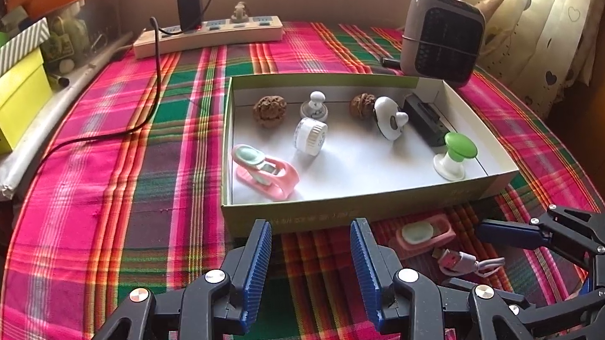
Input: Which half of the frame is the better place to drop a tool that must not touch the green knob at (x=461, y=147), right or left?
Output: left
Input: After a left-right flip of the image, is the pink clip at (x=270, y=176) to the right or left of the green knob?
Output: right
